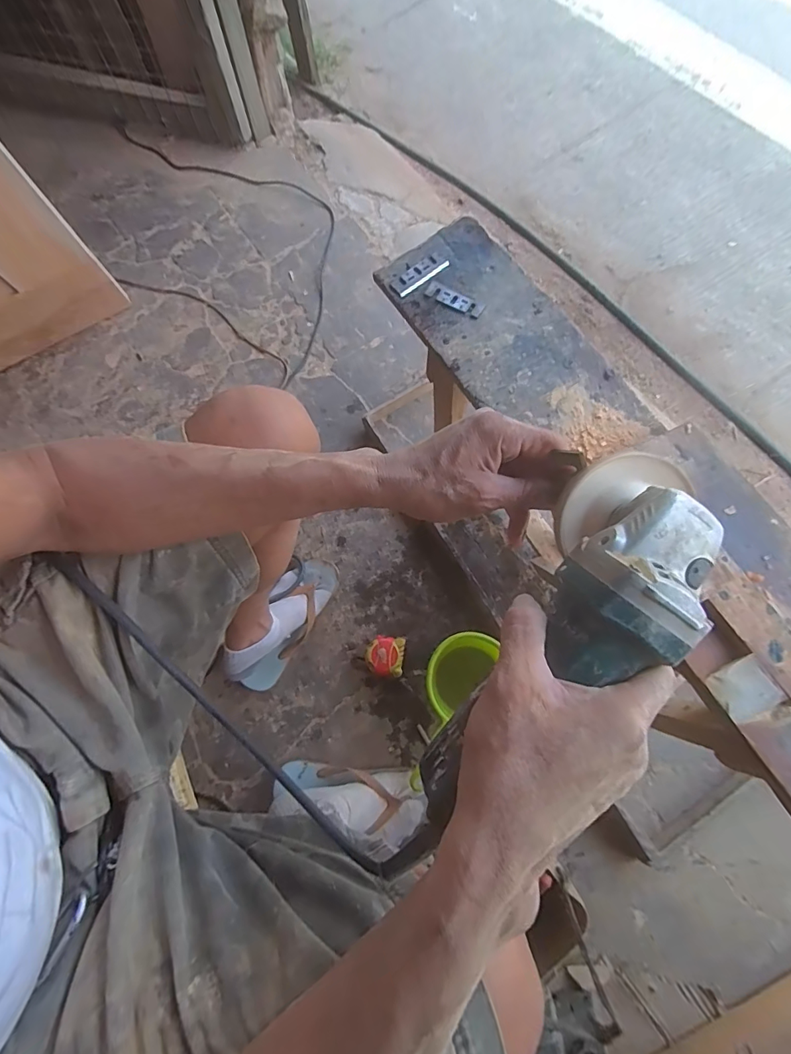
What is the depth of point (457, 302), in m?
0.586
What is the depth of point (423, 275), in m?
0.602
